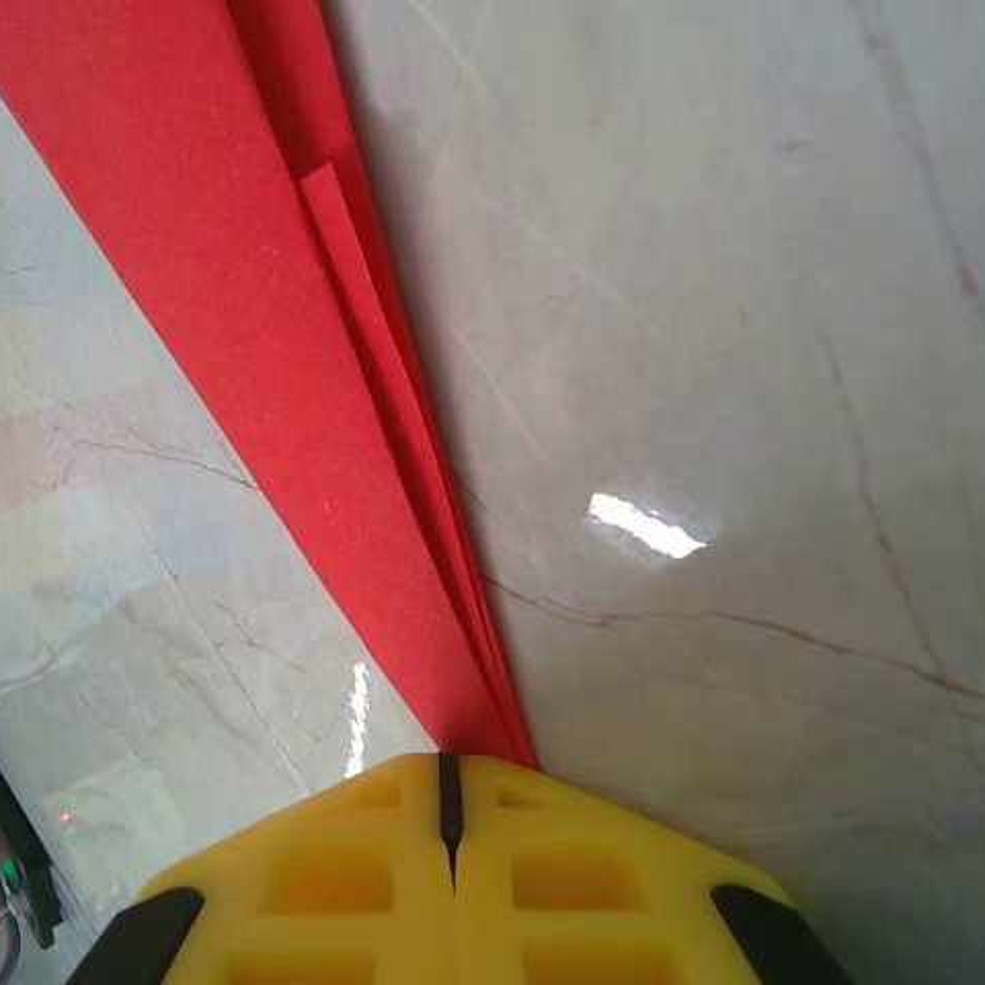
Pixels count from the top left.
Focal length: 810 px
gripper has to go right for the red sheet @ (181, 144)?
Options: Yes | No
No
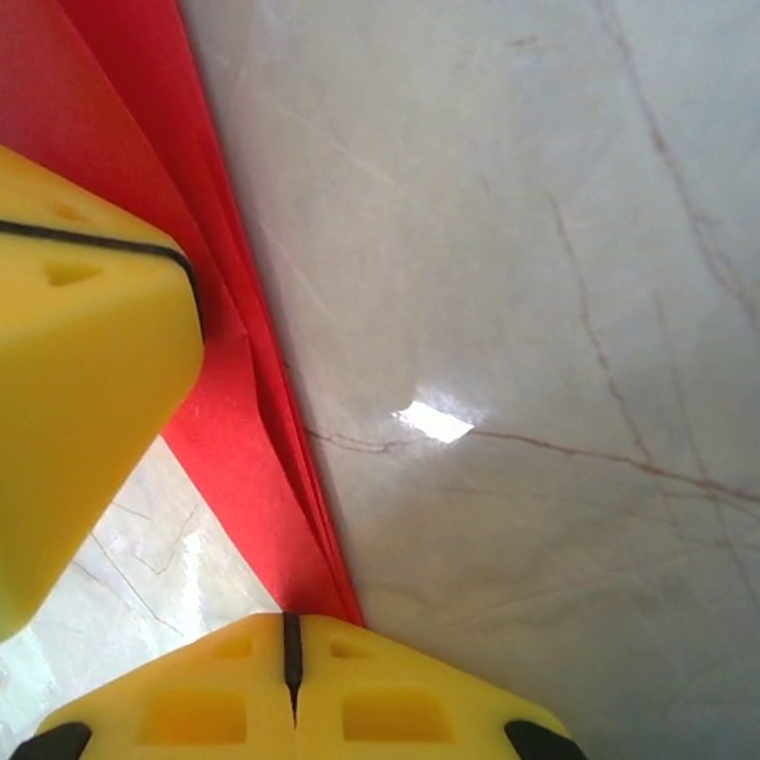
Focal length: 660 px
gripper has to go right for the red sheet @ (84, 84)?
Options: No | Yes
No
